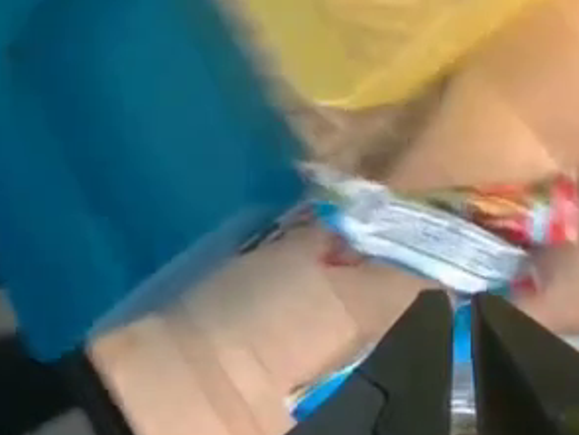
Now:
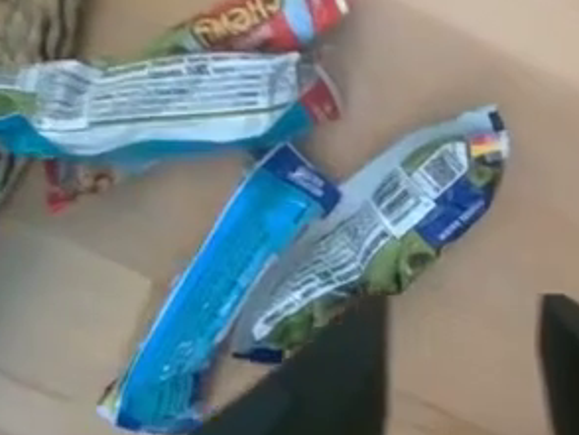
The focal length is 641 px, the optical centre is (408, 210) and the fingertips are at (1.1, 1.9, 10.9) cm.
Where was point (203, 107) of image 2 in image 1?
[446, 255]
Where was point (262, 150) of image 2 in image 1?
[471, 296]
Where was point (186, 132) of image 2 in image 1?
[426, 266]
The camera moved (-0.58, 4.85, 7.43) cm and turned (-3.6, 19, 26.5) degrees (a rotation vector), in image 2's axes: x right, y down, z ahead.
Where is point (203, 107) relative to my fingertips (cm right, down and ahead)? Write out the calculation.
Match in image 1: (446, 255)
Lens distortion: small
With the camera's turn undone = (446, 255) rotated by (3.6, -19, -26.5) degrees = (244, 244)
Parallax in y = 244 - 107 = 137 px
Pixels from centre = 244 - 210 = 34 px
Depth = (focal length * move down - pixels from centre * move ahead) / parallax = (641 * 4.85 - 34 * 7.43) / 137 = (3108.85 - 252.62) / 137 = 2856.23 / 137 = 20.8 cm
Right of the camera = (x - centre x) * depth / focal length = (203 - 408) * 20.8 / 641 = -6.7 cm
Down from the camera = (y - centre y) * depth / focal length = (107 - 210) * 20.8 / 641 = -3.3 cm
Offset = (right, down, depth) - fingertips = (-6.7, -3.3, 20.8) - (1.1, 1.9, 10.9) = (-7.8, -5.2, 9.9) cm
Would the fingertips close on that exact spot? no
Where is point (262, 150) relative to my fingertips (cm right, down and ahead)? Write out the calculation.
Match in image 1: (471, 296)
Lens distortion: small
With the camera's turn undone = (471, 296) rotated by (3.6, -19, -26.5) degrees = (287, 269)
Parallax in y = 269 - 150 = 119 px
Pixels from centre = 269 - 210 = 59 px
Depth = (focal length * move down - pixels from centre * move ahead) / parallax = (641 * 4.85 - 59 * 7.43) / 119 = (3108.85 - 438.37) / 119 = 2670.48 / 119 = 22.4 cm
Right of the camera = (x - centre x) * depth / focal length = (262 - 408) * 22.4 / 641 = -5.1 cm
Down from the camera = (y - centre y) * depth / focal length = (150 - 210) * 22.4 / 641 = -2.1 cm
Offset = (right, down, depth) - fingertips = (-5.1, -2.1, 22.4) - (1.1, 1.9, 10.9) = (-6.2, -4.0, 11.5) cm
Would the fingertips close on that exact spot? no
